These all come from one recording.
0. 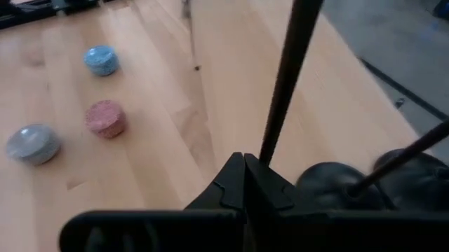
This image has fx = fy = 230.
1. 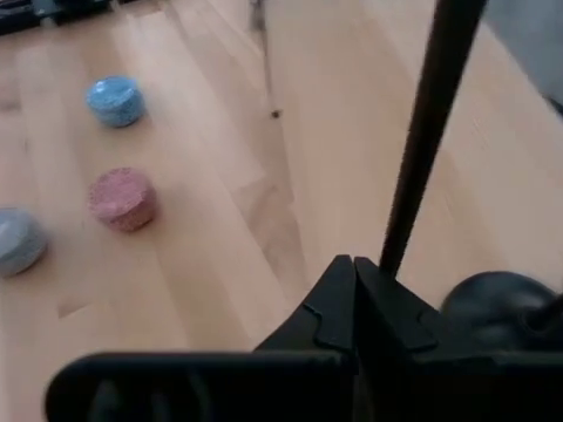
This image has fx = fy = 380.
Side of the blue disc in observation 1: left.
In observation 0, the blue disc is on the left.
